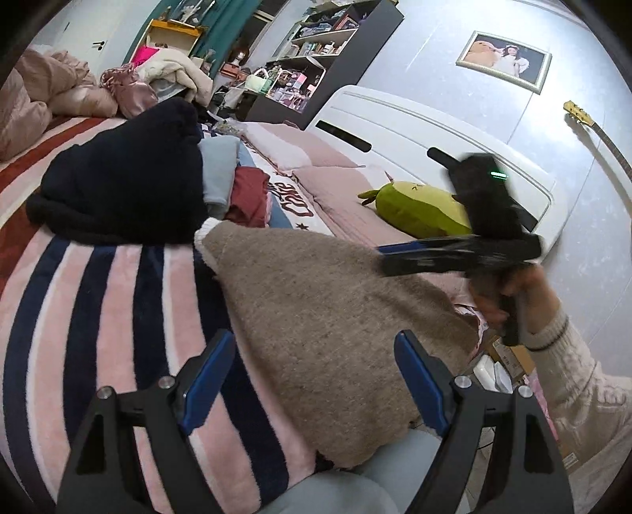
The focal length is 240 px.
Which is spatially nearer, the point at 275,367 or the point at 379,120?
the point at 275,367

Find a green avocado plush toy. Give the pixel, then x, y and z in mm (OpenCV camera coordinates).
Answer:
(415,213), at (259, -136, 575)

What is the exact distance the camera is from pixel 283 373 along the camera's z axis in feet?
0.56

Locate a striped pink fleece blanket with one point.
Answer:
[99, 300]

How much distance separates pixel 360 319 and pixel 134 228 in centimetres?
28.0

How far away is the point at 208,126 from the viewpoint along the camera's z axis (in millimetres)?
1015

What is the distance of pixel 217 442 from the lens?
0.14m

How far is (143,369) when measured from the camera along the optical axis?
148 mm

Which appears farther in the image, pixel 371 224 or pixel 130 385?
pixel 371 224

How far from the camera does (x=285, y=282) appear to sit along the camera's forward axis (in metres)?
0.21

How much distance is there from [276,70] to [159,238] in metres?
2.23

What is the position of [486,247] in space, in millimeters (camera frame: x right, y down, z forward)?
(128, -15, 146)

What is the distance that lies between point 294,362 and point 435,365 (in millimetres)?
113

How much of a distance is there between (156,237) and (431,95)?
4.490ft

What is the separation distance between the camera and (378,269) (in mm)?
213

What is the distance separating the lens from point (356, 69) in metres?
1.24

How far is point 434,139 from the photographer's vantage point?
81.5cm

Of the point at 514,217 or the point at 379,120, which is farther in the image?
the point at 379,120

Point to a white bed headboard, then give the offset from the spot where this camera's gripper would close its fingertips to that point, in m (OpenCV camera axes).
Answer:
(415, 127), offset (0.448, -0.656, 0.750)

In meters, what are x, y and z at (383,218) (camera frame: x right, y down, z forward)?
(0.195, -0.138, 0.658)
